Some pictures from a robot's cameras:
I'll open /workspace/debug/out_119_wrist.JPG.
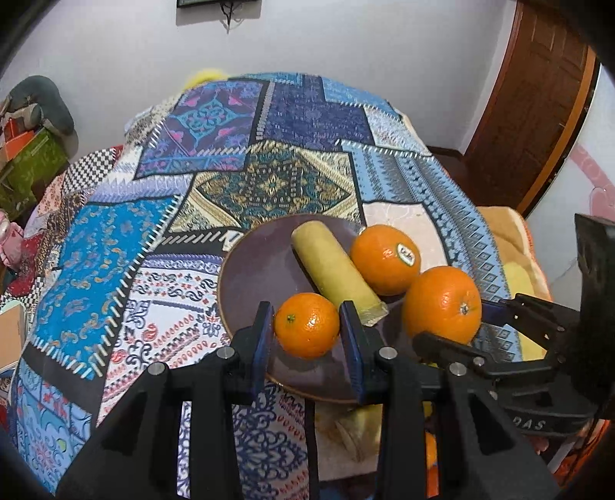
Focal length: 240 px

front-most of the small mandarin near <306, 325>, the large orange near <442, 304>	small mandarin
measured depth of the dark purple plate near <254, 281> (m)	0.191
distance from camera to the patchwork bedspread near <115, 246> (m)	0.211
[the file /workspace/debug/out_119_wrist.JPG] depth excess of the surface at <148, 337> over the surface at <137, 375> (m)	0.022
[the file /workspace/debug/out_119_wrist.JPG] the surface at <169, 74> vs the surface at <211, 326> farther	surface at <169, 74>
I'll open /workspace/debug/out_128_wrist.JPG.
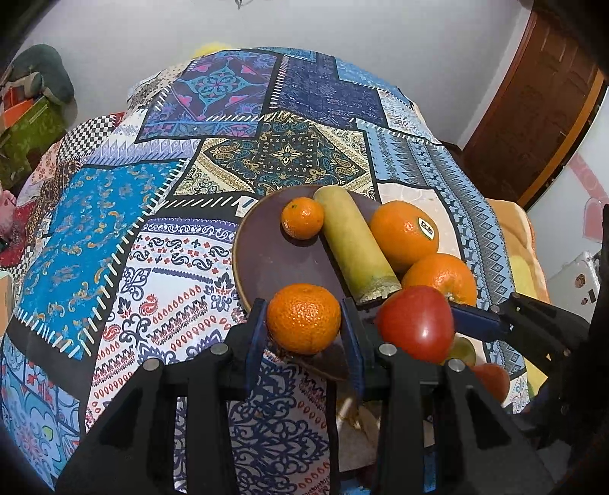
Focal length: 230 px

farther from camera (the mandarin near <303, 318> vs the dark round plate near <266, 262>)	dark round plate
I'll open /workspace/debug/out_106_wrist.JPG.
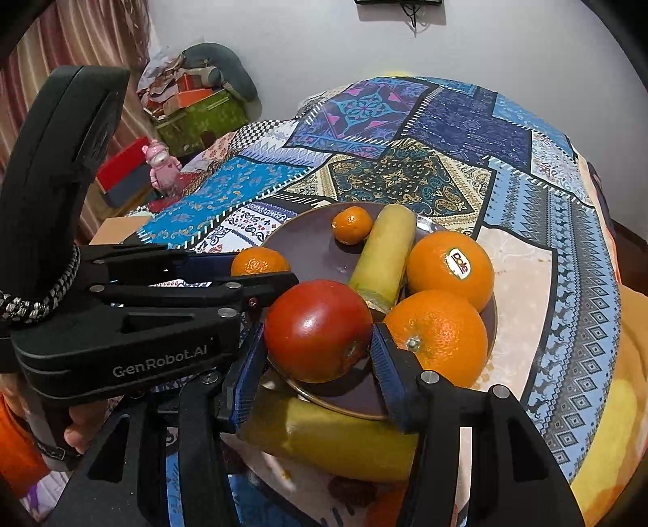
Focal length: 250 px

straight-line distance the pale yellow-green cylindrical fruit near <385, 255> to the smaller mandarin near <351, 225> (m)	0.043
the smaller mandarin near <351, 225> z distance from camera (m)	0.199
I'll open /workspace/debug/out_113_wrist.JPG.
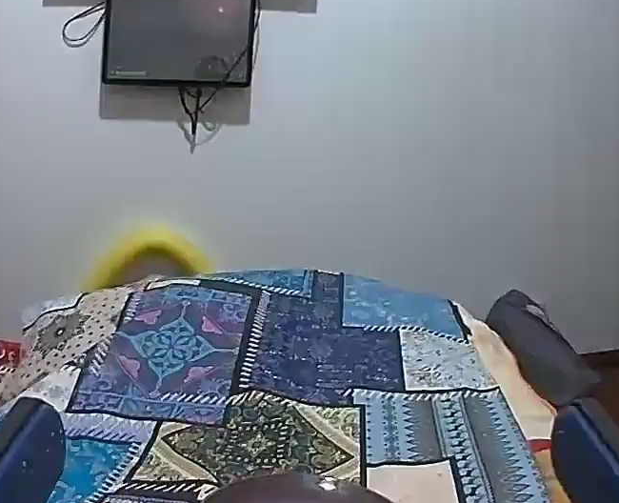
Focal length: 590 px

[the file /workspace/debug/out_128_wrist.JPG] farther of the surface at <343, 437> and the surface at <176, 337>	surface at <176, 337>
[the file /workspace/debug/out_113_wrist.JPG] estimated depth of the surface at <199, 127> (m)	1.546
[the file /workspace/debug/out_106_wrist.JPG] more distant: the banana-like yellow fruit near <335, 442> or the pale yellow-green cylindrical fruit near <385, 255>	pale yellow-green cylindrical fruit
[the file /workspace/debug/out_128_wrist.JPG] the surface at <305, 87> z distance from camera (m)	0.348
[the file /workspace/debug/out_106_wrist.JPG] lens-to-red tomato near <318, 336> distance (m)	0.093
